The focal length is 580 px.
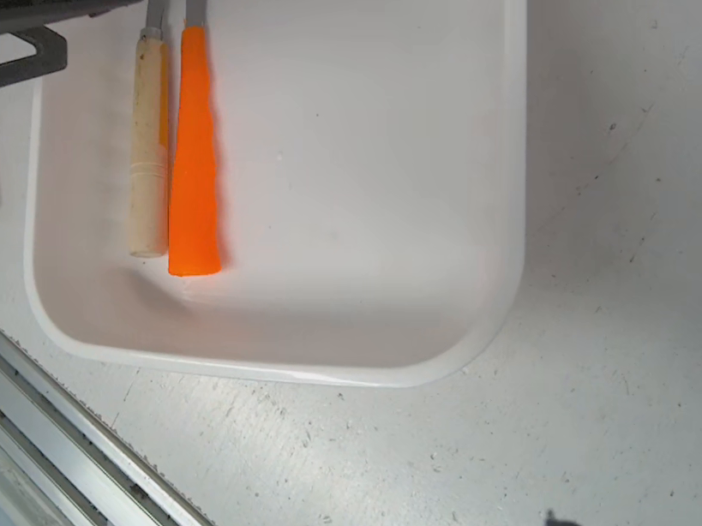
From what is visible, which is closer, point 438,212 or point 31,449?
point 438,212

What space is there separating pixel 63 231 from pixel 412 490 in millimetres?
216

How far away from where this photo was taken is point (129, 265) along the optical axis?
1.076ft

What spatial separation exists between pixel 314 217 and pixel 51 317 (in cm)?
14.3

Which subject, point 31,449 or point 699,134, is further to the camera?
point 31,449

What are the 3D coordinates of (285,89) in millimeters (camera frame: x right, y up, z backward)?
(-37, 90, -318)

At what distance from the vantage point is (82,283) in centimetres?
29.4

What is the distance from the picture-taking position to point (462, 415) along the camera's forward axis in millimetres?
292

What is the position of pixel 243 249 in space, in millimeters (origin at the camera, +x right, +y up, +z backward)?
(-60, 7, -317)

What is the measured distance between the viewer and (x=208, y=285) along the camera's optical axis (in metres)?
0.320

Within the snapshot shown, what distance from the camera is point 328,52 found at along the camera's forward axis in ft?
1.035

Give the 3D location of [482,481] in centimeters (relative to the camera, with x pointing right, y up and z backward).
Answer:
(5.3, -9.0, -28.9)

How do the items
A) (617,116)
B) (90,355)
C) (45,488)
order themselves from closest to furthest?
1. (90,355)
2. (617,116)
3. (45,488)

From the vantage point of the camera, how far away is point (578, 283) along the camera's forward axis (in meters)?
0.288

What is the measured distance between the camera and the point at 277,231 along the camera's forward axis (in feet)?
1.030

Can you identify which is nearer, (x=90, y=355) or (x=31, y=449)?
(x=90, y=355)

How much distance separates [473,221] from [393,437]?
0.338ft

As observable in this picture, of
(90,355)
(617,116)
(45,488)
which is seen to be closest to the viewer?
(90,355)

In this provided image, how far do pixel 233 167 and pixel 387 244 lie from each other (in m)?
0.093

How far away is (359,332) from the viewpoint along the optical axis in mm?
295

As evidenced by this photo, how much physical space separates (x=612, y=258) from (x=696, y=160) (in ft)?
0.159

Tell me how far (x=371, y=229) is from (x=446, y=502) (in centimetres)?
12.2

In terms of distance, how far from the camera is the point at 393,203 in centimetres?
30.3
